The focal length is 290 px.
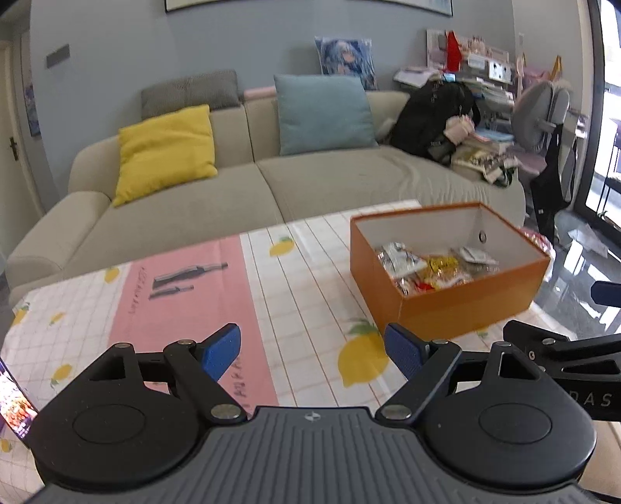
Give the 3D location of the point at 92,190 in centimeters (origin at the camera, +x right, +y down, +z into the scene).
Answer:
(-109.4, -34.2, 110.5)

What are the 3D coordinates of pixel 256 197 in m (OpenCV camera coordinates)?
(-0.176, -0.193, 0.893)

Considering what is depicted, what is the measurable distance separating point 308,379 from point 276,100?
1.32m

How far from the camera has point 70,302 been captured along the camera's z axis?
51.8cm

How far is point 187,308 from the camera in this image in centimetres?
49.6

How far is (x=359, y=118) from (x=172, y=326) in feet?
3.93

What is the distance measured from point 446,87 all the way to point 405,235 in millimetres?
952

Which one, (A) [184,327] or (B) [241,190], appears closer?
(A) [184,327]

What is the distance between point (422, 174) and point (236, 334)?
3.255 feet

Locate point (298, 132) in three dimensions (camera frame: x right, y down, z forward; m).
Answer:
(-0.061, -0.562, 1.204)

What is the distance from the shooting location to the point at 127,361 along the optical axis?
7.5 cm

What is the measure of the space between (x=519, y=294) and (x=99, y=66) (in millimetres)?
1948

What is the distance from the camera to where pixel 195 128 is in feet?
3.57

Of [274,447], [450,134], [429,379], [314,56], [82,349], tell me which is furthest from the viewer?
[314,56]

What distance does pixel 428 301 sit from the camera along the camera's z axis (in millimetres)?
332

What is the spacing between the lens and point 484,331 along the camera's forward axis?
1.311 feet

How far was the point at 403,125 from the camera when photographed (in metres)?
1.18

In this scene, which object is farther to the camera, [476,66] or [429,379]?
[476,66]

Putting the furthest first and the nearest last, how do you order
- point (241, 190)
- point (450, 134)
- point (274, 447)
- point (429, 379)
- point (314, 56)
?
point (314, 56) > point (450, 134) > point (241, 190) > point (429, 379) > point (274, 447)

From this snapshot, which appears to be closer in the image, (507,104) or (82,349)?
(82,349)

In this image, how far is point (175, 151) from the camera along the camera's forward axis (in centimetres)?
102.9

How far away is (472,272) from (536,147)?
3.792 ft

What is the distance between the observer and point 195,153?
1045 mm
